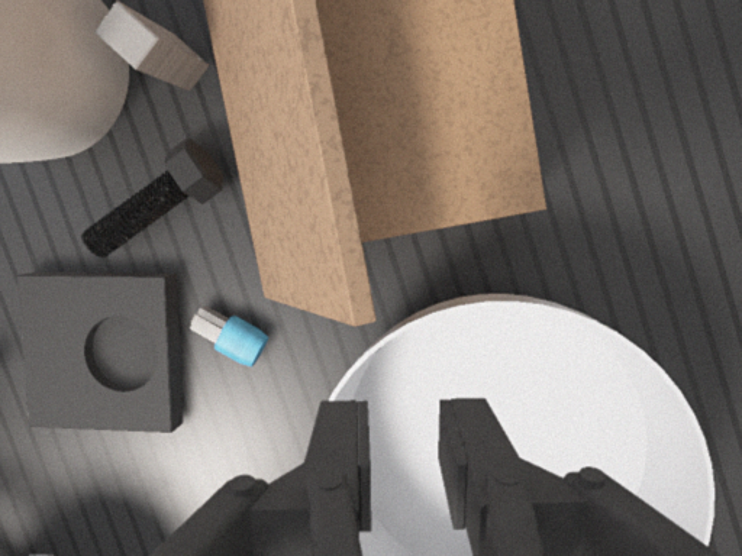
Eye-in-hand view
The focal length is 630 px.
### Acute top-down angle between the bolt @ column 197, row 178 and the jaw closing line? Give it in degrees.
33 degrees.

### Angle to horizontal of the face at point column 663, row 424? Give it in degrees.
82 degrees.

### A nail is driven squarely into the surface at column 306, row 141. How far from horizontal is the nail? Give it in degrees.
28 degrees.

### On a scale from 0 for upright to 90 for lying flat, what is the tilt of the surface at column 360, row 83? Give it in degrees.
90 degrees.

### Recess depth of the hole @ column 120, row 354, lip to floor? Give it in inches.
0.3 inches.

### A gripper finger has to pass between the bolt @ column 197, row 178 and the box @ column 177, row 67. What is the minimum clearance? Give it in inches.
0.9 inches.

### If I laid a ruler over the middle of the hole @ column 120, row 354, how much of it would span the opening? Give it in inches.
1.5 inches.

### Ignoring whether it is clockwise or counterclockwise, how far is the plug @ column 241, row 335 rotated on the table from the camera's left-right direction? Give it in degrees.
28 degrees.

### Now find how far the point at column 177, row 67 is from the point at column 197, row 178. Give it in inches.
1.9 inches.

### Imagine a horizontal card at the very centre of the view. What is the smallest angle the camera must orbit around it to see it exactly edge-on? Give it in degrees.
80 degrees.

